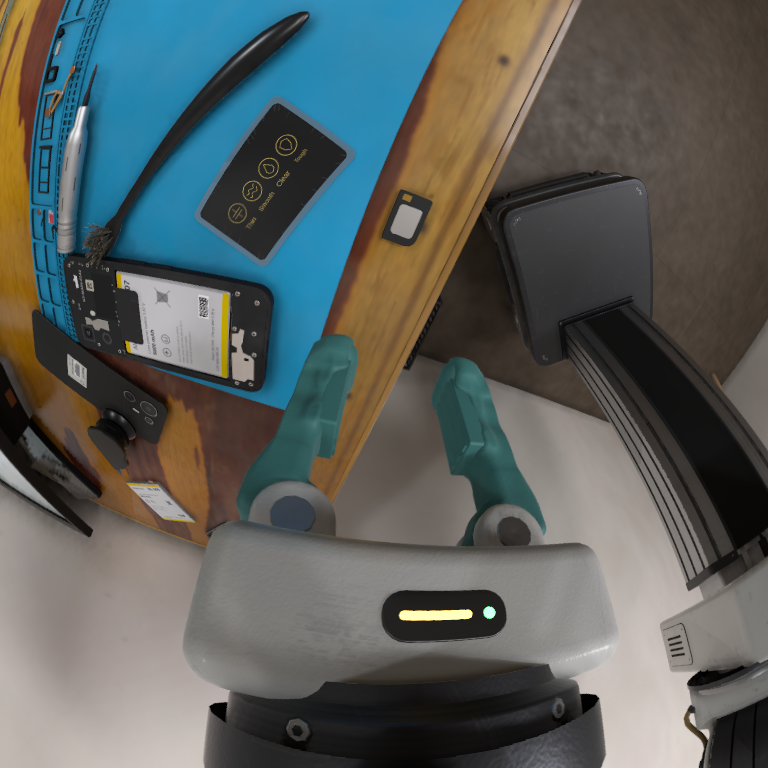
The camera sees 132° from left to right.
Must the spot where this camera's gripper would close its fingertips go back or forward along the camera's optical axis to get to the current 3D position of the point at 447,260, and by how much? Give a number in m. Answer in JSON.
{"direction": "forward", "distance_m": 0.042}

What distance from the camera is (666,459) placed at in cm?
39.5

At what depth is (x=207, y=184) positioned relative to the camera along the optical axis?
0.13 m

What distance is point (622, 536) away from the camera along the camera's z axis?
0.77 metres

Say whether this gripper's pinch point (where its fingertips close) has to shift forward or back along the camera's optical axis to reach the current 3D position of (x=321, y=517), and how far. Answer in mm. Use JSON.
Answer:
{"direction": "back", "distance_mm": 60}

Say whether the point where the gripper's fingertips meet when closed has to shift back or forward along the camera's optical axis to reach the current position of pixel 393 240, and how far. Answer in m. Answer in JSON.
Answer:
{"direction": "forward", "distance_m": 0.033}

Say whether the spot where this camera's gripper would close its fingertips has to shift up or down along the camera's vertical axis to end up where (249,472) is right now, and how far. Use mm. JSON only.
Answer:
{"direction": "down", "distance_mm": 24}

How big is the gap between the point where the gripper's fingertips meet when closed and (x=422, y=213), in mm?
83

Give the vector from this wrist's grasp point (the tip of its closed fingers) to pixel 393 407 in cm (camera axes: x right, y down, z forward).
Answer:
(2.0, 6.5, 73.7)

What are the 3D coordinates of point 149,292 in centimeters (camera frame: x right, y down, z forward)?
(-14.2, -5.5, 16.1)

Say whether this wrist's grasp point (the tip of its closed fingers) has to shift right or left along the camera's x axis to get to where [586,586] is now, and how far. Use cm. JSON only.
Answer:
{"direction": "right", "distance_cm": 3.2}

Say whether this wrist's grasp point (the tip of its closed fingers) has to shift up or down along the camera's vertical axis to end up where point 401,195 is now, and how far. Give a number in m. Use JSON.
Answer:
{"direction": "up", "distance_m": 0.086}

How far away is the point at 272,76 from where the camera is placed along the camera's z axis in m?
0.10

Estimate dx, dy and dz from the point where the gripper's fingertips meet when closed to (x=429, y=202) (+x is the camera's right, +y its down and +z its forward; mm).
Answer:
(17, -83, 20)

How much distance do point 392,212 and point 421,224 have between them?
0.01m

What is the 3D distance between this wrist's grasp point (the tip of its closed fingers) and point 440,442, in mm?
729

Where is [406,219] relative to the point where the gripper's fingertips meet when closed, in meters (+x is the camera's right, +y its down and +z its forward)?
(0.006, -0.076, 0.025)

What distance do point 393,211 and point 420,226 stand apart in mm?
15

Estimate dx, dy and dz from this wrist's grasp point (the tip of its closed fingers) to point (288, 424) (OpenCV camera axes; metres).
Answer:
(-0.029, 0.015, -0.040)

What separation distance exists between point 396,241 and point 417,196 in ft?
0.08
